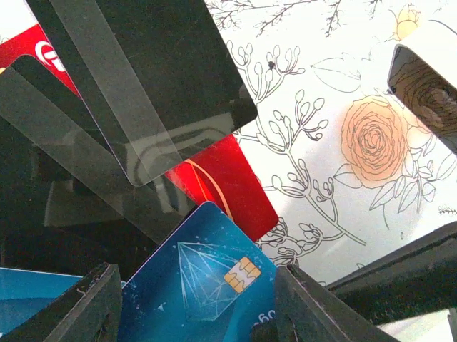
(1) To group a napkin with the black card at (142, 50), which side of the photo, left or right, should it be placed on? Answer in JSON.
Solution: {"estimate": "left"}
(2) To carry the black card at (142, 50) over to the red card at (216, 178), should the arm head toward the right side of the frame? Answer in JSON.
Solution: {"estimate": "yes"}
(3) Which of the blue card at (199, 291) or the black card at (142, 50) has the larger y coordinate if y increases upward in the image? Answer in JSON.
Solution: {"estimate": "the black card"}
